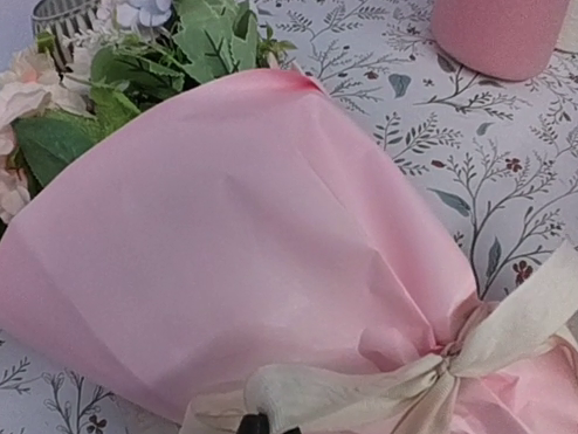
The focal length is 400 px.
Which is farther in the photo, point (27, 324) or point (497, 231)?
point (497, 231)

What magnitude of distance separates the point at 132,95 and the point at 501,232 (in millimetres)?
239

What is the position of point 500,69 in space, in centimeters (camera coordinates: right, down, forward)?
(18.3, -12.8, 29.7)

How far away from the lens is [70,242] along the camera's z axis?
0.508ft

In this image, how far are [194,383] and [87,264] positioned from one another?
0.223 feet

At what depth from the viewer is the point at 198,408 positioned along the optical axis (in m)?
0.138

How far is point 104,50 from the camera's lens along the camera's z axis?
198 mm

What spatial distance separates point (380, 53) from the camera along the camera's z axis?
338 mm

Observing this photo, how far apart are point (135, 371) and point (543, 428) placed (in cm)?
17.7

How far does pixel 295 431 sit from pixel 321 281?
78 millimetres

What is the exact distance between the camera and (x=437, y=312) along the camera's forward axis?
0.491 feet

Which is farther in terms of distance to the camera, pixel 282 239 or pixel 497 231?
pixel 497 231

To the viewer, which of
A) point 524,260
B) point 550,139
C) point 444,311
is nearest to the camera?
point 444,311

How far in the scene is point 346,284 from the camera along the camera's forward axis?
0.155 m

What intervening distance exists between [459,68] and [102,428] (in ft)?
1.265

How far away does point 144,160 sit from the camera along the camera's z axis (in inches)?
6.43

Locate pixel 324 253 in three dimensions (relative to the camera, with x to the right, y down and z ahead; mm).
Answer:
(14, 14, 156)

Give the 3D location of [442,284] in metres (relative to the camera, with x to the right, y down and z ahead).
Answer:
(0.063, 0.027, 0.152)

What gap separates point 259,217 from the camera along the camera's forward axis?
0.159 m

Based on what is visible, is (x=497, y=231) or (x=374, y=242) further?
(x=497, y=231)

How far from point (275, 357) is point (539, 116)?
30.0 cm

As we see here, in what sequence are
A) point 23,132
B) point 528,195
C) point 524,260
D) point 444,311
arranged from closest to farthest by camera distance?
point 444,311, point 23,132, point 524,260, point 528,195

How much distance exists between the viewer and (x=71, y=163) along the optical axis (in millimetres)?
165
